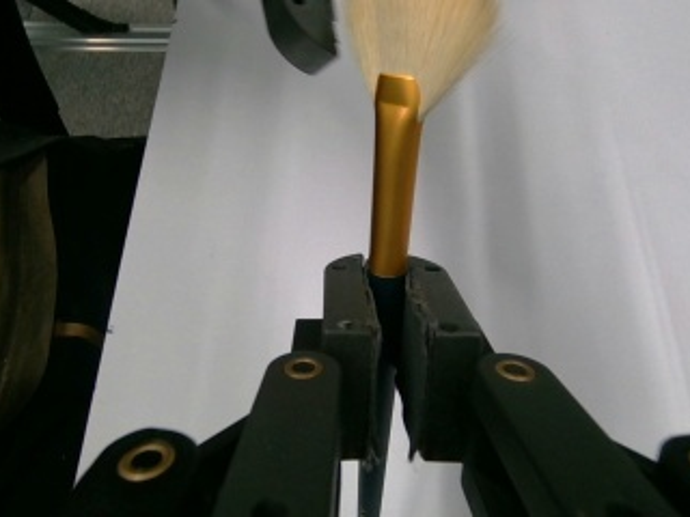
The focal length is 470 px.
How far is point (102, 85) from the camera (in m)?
1.080
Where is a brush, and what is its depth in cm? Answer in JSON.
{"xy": [421, 37], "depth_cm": 7.8}
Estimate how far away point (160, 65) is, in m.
1.096
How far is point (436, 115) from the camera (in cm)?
26.1
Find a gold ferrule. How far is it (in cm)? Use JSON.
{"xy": [399, 126], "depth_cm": 8.1}
